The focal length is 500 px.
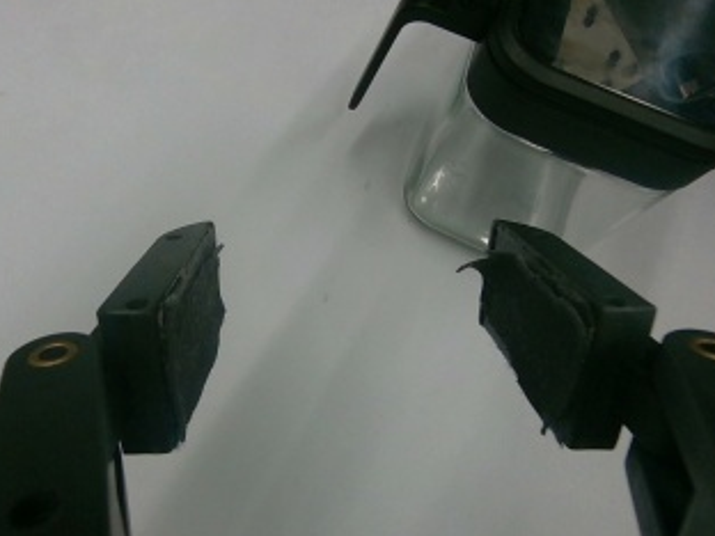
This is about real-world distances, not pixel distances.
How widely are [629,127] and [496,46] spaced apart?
39mm

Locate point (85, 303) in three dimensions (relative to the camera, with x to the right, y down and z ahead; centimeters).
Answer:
(-9.4, 1.2, 16.5)

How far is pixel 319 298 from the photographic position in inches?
7.29

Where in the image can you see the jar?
(532, 184)

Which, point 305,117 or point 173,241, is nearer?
point 173,241

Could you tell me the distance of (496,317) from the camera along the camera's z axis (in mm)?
106

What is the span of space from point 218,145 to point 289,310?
7.6cm

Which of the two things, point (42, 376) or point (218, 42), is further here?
point (218, 42)

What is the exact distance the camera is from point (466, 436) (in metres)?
0.18

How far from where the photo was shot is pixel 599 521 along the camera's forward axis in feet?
0.57

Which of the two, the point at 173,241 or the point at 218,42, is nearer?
the point at 173,241

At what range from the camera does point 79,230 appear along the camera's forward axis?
17.5 cm

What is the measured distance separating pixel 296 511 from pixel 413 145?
15.3 cm

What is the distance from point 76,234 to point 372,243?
4.37 inches

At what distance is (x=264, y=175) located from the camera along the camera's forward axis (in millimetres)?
200

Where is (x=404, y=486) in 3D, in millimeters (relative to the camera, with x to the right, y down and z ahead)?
(15, 72, 165)

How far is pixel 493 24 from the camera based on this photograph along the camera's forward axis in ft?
0.46

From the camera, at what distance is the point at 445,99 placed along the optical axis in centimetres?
23.6
